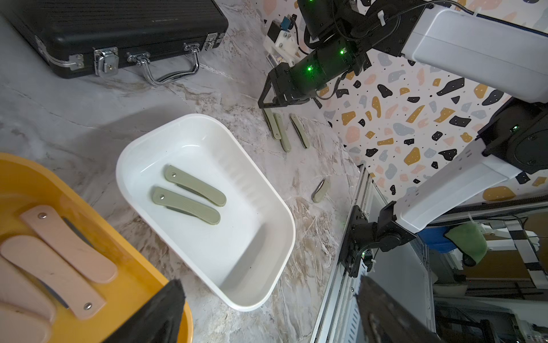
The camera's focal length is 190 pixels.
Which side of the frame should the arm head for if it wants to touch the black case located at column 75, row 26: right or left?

left

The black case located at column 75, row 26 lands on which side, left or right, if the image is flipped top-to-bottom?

left

